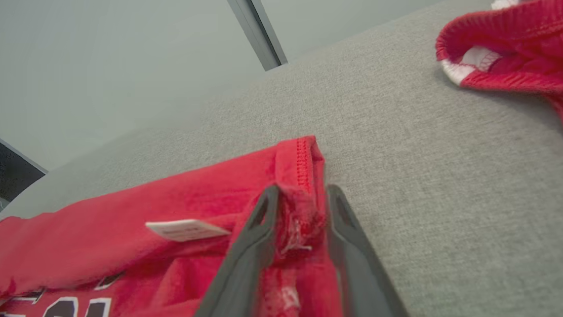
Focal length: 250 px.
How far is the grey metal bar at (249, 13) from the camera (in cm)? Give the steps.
Real span ≈ 6.6 cm
Opposite edges: (238, 20), (262, 7)
Span in the image = √((262 − 238)² + (20 − 7)²) = 27 px
Depth = focal length × real span ÷ span in the image = 250 × 6.6 ÷ 27 = 61.1 cm
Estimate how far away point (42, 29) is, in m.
0.604
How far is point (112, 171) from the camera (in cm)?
28.7
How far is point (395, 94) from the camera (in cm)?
17.1
